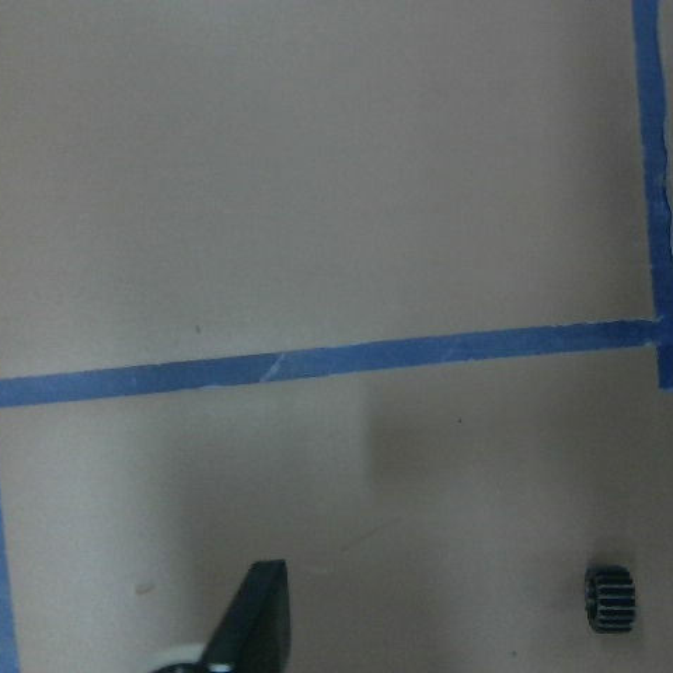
the small black toothed bearing gear - width ... 0.018 m
the small black toothed bearing gear depth from viewpoint ... 0.224 m
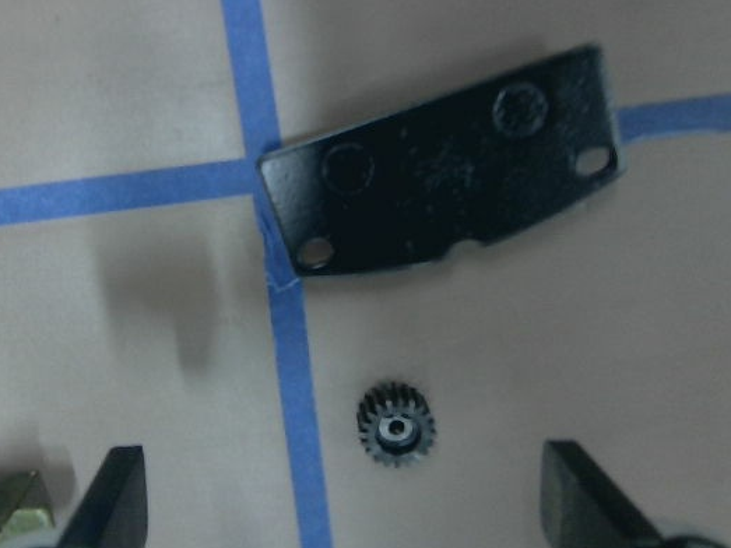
the small black toothed bearing gear depth from viewpoint ... 0.186 m
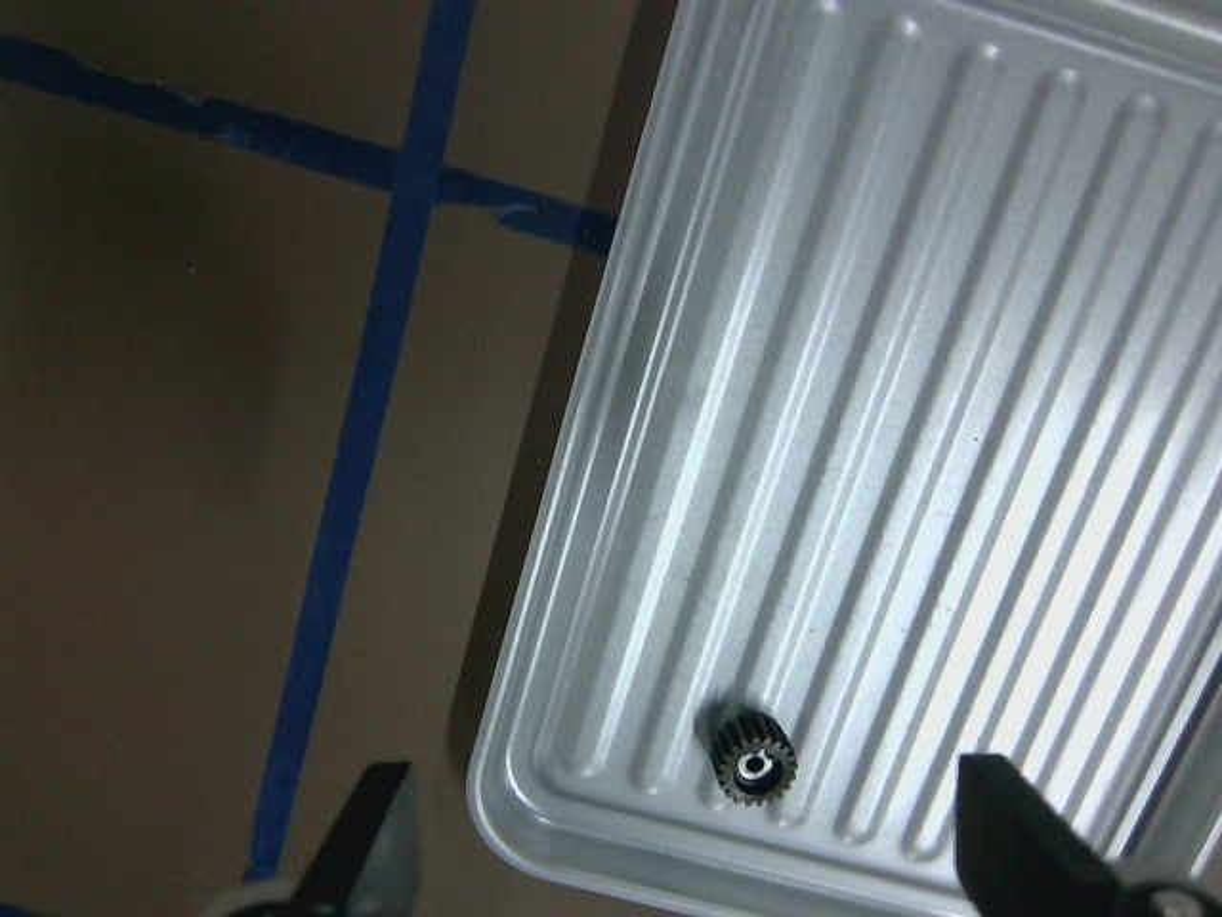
the small black toothed bearing gear depth from viewpoint ... 0.237 m
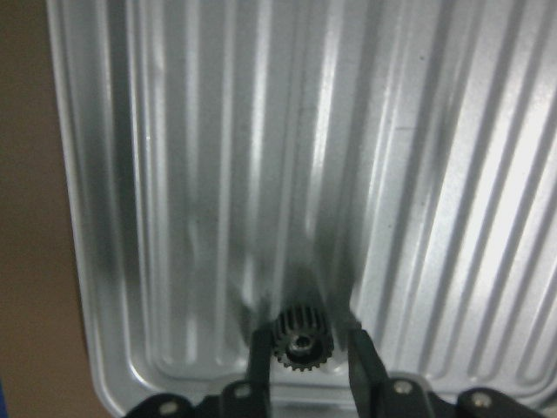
the small black toothed bearing gear depth from viewpoint ... 0.148 m
